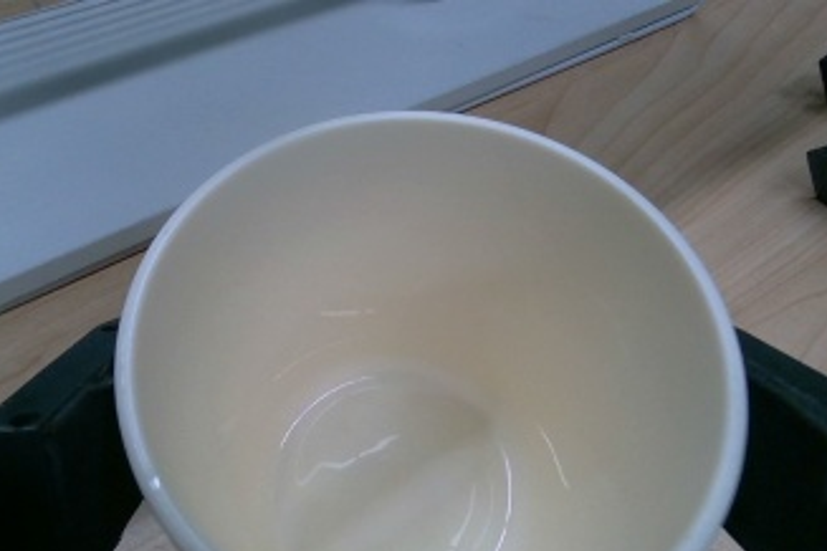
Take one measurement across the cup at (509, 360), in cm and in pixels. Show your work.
Actual size: about 8.0 cm
Edge pixels: (117, 360), (742, 360)
Size in pixels = 742 - 117 = 625 px
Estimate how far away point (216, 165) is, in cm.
19.9
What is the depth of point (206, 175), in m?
0.196
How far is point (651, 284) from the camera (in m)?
0.082
